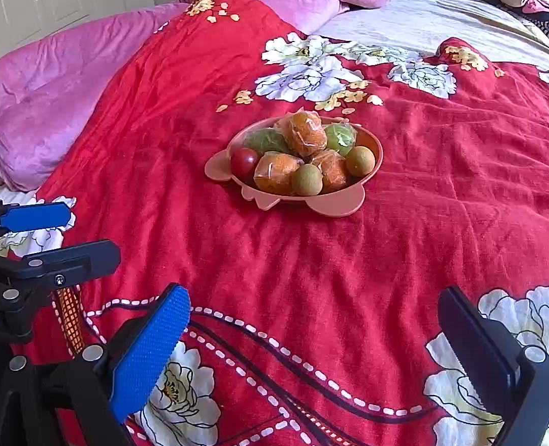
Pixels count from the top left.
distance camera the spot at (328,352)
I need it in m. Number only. 0.173
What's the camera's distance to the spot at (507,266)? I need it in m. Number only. 0.164
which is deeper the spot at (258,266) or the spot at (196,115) spot at (196,115)
